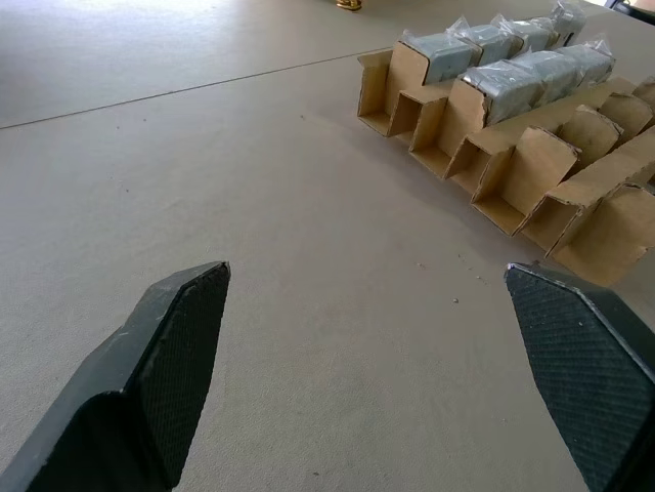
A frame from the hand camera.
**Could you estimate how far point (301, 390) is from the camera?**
13.4 centimeters.

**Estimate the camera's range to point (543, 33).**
28.3 centimeters.

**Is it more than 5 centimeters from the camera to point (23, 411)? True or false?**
True.

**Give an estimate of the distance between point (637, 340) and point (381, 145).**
19.7 centimeters.

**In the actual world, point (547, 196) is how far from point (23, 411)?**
20.7 centimeters.

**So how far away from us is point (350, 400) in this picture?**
13.5 centimeters.

